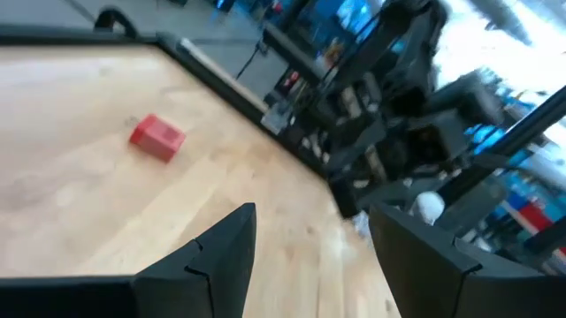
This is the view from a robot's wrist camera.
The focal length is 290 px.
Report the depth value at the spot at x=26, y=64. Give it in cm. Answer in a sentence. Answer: The spot at x=26, y=64 is at a depth of 33.7 cm.
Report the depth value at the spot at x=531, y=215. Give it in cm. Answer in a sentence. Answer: The spot at x=531, y=215 is at a depth of 336.6 cm.
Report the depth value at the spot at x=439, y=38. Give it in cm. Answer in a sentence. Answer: The spot at x=439, y=38 is at a depth of 45.0 cm.
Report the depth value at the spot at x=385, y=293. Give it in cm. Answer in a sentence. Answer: The spot at x=385, y=293 is at a depth of 48.2 cm.
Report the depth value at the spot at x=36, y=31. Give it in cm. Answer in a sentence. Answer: The spot at x=36, y=31 is at a depth of 37.2 cm.
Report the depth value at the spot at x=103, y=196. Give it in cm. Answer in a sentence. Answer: The spot at x=103, y=196 is at a depth of 27.8 cm.
